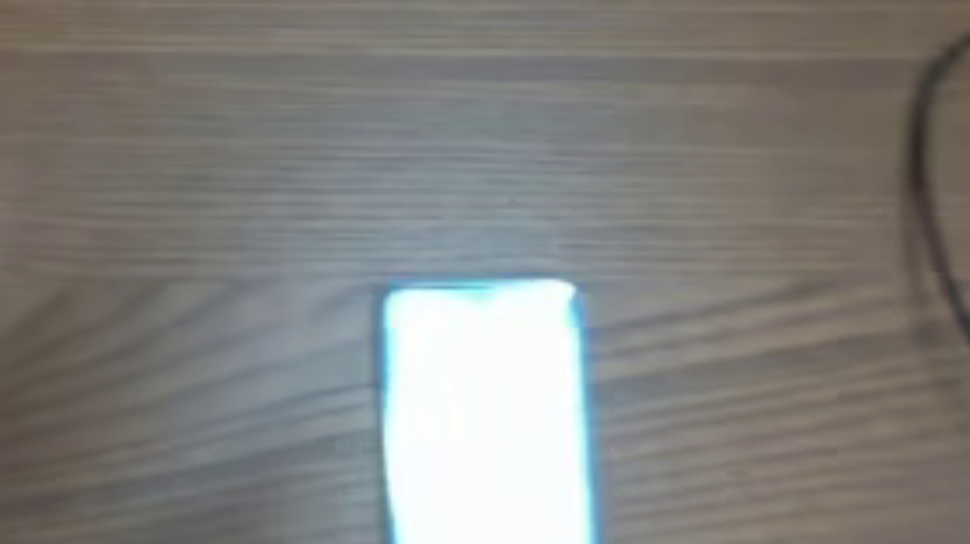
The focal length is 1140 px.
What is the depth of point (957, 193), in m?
0.480
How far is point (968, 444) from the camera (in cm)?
45.4
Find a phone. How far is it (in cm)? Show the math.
Location: (486, 423)
Edges: (390, 511), (592, 500)
Size in pixels = sqrt((592 - 390)^2 + (511 - 500)^2) = 202 px
Real size: about 7.5 cm
Depth = focal length * real size / size in pixels = 1140 * 7.5 / 202 = 42.3 cm
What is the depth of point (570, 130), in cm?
46.0
